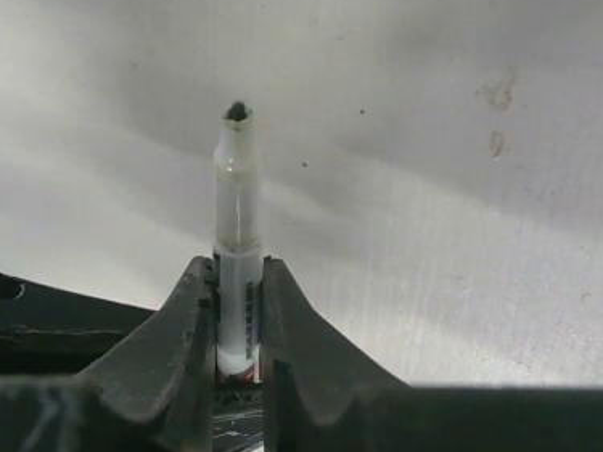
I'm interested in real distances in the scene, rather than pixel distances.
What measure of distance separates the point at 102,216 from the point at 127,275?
0.03 m

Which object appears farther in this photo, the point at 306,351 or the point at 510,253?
the point at 510,253

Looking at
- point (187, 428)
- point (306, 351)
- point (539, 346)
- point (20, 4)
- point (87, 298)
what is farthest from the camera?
point (20, 4)

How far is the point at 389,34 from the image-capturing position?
15.9 cm

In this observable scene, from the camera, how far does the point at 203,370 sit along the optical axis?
92 mm

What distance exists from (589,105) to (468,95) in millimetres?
27

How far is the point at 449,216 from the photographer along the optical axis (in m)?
0.17

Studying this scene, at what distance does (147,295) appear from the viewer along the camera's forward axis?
0.872 feet

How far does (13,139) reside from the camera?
269mm

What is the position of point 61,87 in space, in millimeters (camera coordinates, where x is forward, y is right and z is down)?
(236, -94, -54)

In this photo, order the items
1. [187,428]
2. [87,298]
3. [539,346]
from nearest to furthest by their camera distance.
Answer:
[187,428] < [87,298] < [539,346]

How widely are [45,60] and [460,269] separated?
6.76 inches

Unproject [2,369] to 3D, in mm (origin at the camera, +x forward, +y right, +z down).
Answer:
(138, -68, 33)

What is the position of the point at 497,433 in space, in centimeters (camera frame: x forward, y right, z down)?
(3.4, 1.0, 1.1)

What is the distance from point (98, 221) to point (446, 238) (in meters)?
0.15

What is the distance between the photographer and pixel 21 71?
9.64 inches

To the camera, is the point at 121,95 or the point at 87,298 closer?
the point at 87,298

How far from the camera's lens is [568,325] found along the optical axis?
0.17m

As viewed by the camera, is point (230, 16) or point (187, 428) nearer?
point (187, 428)

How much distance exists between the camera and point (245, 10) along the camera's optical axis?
177 mm

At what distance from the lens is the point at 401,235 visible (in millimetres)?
185

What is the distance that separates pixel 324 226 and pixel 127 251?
10.1 cm

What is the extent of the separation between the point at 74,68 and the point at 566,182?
0.17 m
